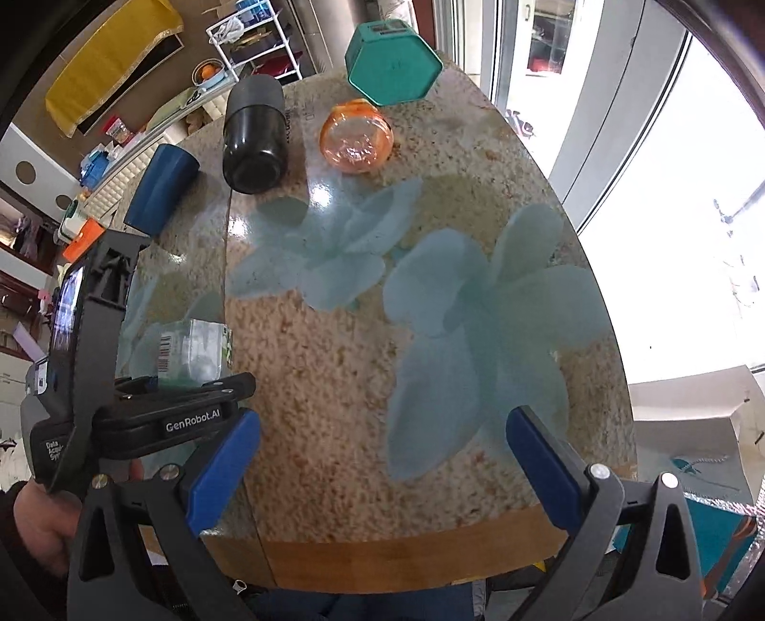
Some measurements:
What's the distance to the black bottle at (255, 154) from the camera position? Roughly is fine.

Roughly 21 cm.

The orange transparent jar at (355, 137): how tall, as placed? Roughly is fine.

It stands 7 cm high.

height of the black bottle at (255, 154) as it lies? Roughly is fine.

It's 8 cm tall.

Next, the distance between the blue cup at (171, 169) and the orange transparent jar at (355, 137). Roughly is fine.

It's about 25 cm.

